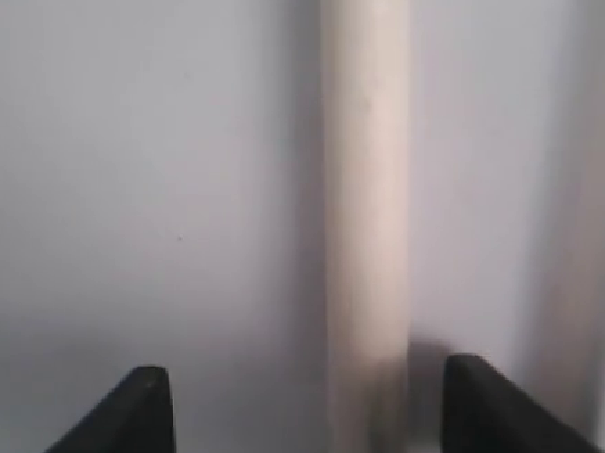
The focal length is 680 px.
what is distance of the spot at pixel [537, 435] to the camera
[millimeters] 89 mm
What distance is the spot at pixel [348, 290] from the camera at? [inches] 5.0 in
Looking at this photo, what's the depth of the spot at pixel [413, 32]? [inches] 4.6 in
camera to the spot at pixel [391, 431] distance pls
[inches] 5.1 in
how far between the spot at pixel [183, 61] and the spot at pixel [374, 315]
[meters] 0.060 m
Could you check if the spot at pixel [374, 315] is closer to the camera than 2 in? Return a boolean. False
